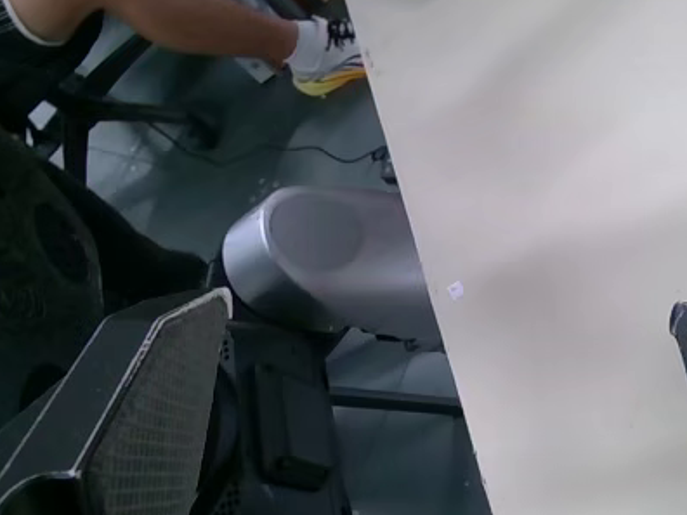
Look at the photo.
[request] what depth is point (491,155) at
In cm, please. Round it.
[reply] Roughly 19cm.
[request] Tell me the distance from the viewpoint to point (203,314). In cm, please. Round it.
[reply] Roughly 10cm.
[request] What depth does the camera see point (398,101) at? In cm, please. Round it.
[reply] Roughly 22cm.
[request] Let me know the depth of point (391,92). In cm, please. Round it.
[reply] Roughly 22cm.
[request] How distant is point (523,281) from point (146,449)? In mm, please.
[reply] Roughly 115mm.
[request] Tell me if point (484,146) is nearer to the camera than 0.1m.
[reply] No.
